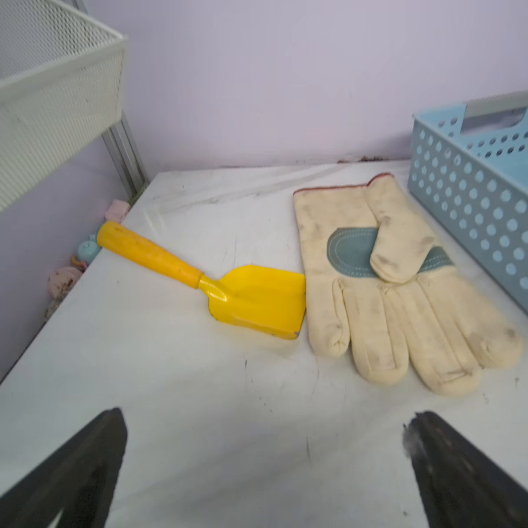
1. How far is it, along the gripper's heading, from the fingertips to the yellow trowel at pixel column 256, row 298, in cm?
15.8
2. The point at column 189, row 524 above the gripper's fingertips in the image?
nope
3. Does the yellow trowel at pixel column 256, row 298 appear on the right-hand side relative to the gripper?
nope
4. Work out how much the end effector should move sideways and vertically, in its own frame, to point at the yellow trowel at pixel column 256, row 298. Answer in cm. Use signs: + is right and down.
[-1.3, 5.9]
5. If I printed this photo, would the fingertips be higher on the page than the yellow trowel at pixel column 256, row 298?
nope
